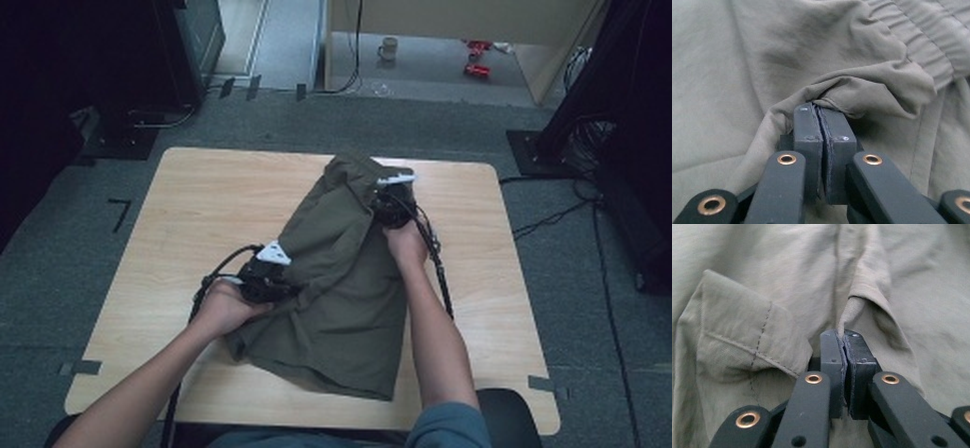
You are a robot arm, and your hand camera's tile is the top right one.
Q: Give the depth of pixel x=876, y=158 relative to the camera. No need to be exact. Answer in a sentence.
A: From the viewpoint of this photo, pixel x=876, y=158 is 8 centimetres away.
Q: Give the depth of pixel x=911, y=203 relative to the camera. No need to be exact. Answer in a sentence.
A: From the viewpoint of this photo, pixel x=911, y=203 is 6 centimetres away.
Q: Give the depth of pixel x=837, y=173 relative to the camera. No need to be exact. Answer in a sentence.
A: From the viewpoint of this photo, pixel x=837, y=173 is 8 centimetres away.
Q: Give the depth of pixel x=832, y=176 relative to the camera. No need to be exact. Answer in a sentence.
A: From the viewpoint of this photo, pixel x=832, y=176 is 8 centimetres away.
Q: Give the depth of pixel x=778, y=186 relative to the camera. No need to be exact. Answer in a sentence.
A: From the viewpoint of this photo, pixel x=778, y=186 is 6 centimetres away.
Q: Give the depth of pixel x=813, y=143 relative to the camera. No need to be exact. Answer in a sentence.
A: From the viewpoint of this photo, pixel x=813, y=143 is 8 centimetres away.
